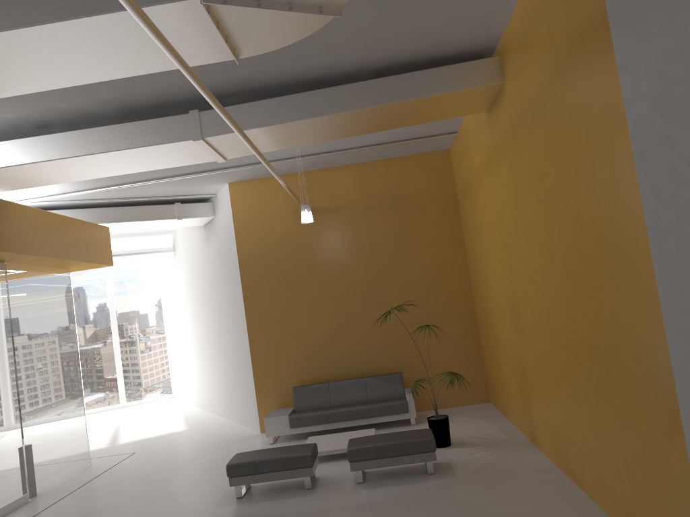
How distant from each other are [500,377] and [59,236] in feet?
22.7

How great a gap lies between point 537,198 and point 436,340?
204 inches

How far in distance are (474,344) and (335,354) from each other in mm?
2438

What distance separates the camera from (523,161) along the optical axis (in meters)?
5.97

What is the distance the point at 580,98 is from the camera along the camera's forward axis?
4232 millimetres

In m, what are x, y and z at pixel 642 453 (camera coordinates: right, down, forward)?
(2.02, 1.32, 4.06)

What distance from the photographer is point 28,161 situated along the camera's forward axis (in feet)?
21.3

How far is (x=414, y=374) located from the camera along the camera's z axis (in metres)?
10.4

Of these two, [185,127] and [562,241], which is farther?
[185,127]

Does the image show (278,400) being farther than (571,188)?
Yes

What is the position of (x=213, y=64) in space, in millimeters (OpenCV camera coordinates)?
(-1263, -1873, 5757)

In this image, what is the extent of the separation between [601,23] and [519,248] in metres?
3.23

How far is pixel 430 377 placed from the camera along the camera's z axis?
1040 cm

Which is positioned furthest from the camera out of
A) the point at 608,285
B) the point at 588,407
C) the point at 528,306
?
the point at 528,306

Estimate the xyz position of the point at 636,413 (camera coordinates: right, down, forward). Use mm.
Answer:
(1981, 1056, 4062)

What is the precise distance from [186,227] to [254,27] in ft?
33.8

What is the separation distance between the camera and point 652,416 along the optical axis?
3810 millimetres

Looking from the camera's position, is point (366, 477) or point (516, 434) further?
point (516, 434)

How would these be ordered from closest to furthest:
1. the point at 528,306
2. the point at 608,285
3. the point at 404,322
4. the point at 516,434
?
the point at 608,285 < the point at 528,306 < the point at 516,434 < the point at 404,322

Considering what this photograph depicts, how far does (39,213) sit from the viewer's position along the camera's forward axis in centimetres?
846

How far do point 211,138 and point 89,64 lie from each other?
2.01m

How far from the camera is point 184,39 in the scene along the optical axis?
435cm

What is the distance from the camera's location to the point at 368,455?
6.74 m
